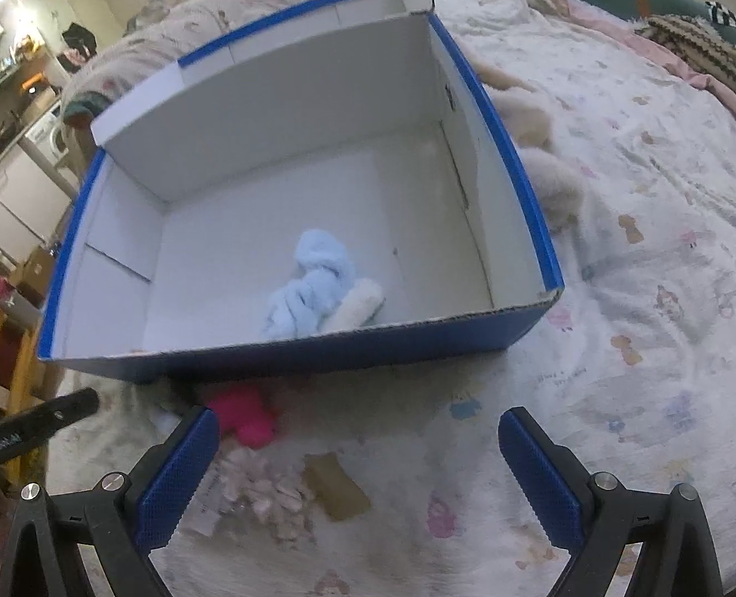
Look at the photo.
The point at (162, 56) appears at a camera distance of forty-nine centimetres.
The estimated distance from the point at (87, 246) to the point at (530, 253) is thirty-four centimetres.
The range from the camera to the point at (250, 208) is thirty-one centimetres.
When the point at (302, 162) and the point at (429, 287) are compared by camera distance, the farther is the point at (302, 162).
Checking the point at (87, 246) against the point at (530, 253), the one with less depth is the point at (530, 253).
The distance from the camera to the point at (399, 466) is nineteen centimetres.
